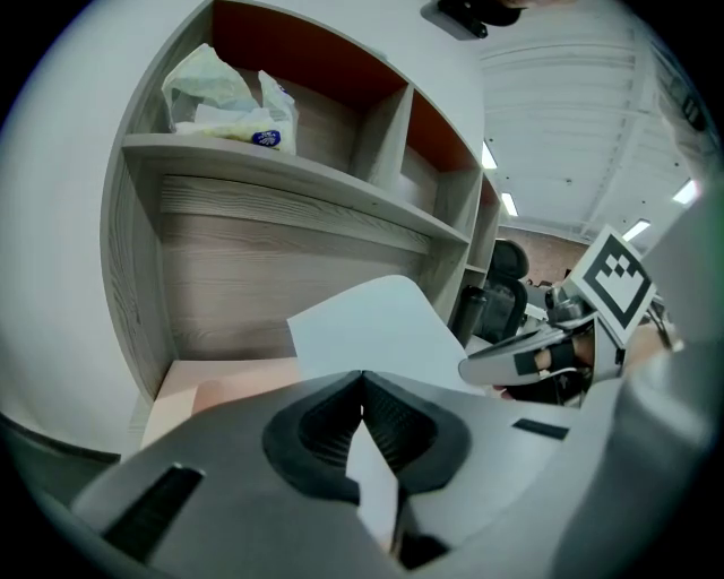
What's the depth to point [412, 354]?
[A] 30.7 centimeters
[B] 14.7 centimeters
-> [B]
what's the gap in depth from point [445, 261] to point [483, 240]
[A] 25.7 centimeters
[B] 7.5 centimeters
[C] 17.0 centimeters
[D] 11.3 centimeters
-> [D]
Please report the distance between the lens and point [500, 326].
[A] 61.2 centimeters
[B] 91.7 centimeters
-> [A]
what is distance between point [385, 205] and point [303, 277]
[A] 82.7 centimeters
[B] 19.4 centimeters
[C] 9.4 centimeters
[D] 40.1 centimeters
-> [B]
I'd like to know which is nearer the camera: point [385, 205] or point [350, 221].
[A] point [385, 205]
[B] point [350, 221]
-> [A]
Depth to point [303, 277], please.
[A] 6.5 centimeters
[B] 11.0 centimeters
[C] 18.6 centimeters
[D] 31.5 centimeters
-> [D]
